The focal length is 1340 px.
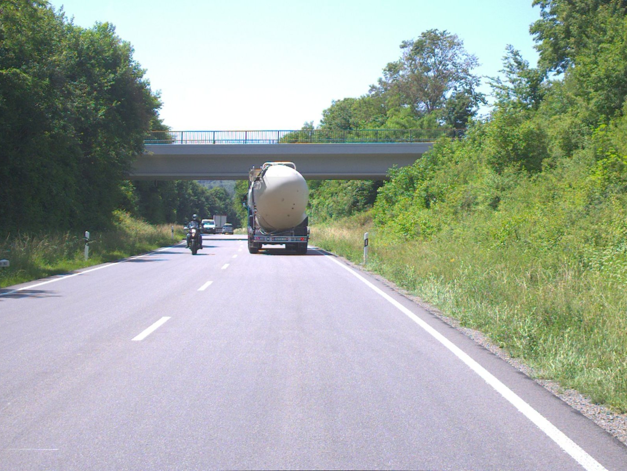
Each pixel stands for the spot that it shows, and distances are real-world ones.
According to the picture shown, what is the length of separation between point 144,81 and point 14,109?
2893cm

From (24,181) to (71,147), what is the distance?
35.3 ft

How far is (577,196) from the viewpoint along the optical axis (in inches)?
1523

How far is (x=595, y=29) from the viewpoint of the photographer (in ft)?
226

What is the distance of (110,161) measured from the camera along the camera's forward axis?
2990 inches

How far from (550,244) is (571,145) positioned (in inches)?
764

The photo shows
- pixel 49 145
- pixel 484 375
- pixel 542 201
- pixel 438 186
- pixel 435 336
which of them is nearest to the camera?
pixel 484 375

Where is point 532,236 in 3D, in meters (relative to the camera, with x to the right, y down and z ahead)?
(6.65, 0.03, 40.75)

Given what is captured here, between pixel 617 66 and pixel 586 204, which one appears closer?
pixel 586 204

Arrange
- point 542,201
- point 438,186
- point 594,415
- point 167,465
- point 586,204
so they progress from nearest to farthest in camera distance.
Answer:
1. point 167,465
2. point 594,415
3. point 586,204
4. point 542,201
5. point 438,186

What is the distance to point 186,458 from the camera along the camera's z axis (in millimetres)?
8493

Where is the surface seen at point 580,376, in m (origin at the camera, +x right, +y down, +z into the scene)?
(2.59, 1.35, 12.98)

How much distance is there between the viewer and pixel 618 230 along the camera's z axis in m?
31.2

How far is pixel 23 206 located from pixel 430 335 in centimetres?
3706

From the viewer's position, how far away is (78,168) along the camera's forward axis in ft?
212

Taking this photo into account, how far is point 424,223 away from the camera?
71.5m

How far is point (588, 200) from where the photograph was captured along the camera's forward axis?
120 ft

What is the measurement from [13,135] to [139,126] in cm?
2727

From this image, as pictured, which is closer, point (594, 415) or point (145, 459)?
point (145, 459)

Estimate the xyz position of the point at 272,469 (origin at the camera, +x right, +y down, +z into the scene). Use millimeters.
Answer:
(-249, 1394, 8079)

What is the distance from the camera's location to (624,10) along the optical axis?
2273 inches

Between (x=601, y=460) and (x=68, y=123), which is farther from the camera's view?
(x=68, y=123)

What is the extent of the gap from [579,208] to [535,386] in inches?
919
